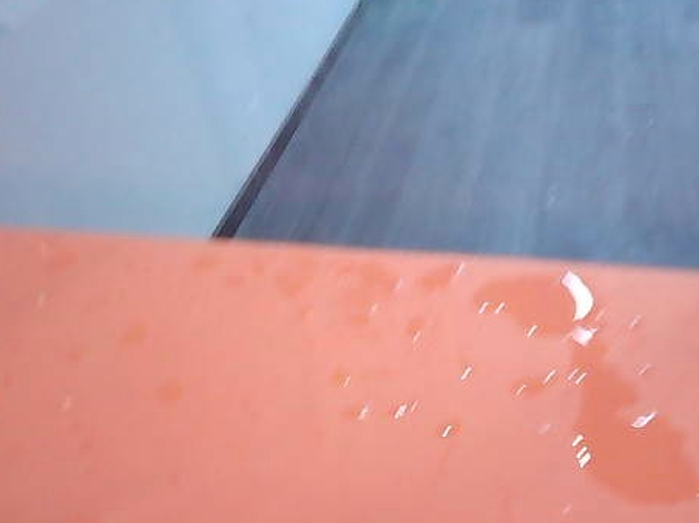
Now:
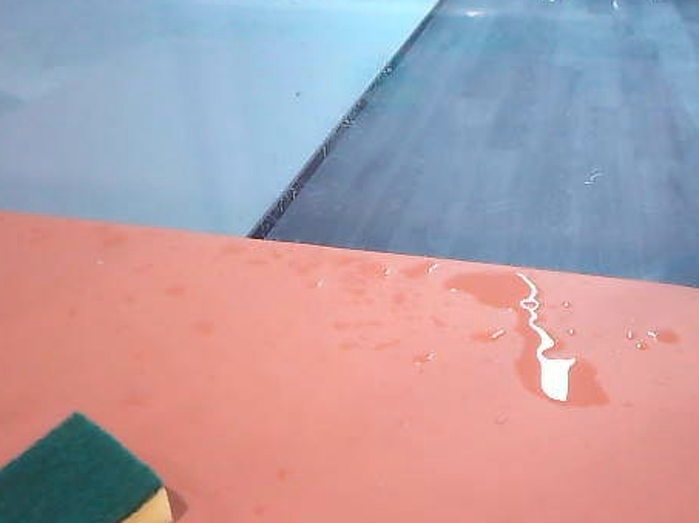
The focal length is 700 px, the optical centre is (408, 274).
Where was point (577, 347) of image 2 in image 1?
[654, 398]
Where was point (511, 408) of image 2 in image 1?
[570, 509]
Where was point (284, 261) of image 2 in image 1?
[268, 278]
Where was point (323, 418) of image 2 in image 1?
out of view
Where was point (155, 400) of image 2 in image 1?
[104, 519]
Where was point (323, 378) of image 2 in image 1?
[318, 470]
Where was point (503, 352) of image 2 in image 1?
[555, 412]
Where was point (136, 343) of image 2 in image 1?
[84, 424]
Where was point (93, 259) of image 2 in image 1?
[35, 293]
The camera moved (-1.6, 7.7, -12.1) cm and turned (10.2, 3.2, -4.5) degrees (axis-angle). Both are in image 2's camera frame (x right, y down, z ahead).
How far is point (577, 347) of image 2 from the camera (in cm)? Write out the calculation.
In image 1: (654, 398)
Lens distortion: small
Corrected for the turn = (654, 398) rotated by (-10.2, -3.2, 4.5) degrees = (606, 547)
Shift in y = 547 - 347 = 200 px
Pixels from centre = 547 - 274 = 273 px
Depth = (focal length * move down - pixels from centre * move ahead) / shift = (700 * 7.7 - 273 * (-12.1)) / 200 = (5390 - (-3303.3)) / 200 = 8693.3 / 200 = 43.5 cm
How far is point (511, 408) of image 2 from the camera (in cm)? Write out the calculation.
In image 1: (570, 509)
Lens distortion: small
Corrected for the turn = (570, 509) rotated by (-10.2, -3.2, 4.5) degrees = (515, 666)
Shift in y = 666 - 408 = 258 px
Pixels from centre = 666 - 274 = 392 px
Depth = (focal length * move down - pixels from centre * move ahead) / shift = (700 * 7.7 - 392 * (-12.1)) / 258 = (5390 - (-4743.2)) / 258 = 10133.2 / 258 = 39.3 cm
